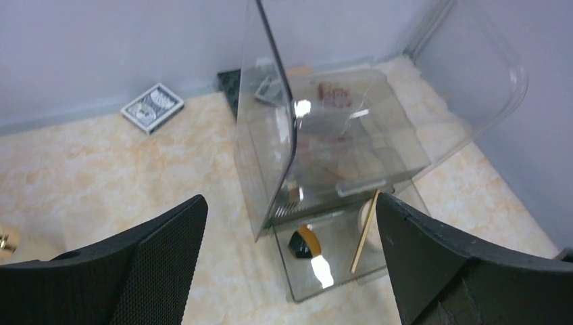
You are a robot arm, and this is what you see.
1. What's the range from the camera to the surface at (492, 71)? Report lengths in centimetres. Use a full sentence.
Relative to the camera, the surface at (492, 71) sits at a depth of 65.7 centimetres.
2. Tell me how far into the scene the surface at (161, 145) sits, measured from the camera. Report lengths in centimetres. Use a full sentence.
Looking through the camera, the surface at (161, 145) is about 51.5 centimetres away.
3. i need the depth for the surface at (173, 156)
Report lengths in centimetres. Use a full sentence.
Seen from the camera, the surface at (173, 156) lies at a depth of 51.0 centimetres.
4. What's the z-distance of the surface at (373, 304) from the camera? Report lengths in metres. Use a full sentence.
The range from the camera to the surface at (373, 304) is 0.462 metres.
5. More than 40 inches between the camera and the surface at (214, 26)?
no
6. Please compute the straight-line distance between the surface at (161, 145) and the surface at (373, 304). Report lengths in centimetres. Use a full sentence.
In the real scene, the surface at (161, 145) and the surface at (373, 304) are separated by 44.5 centimetres, point to point.
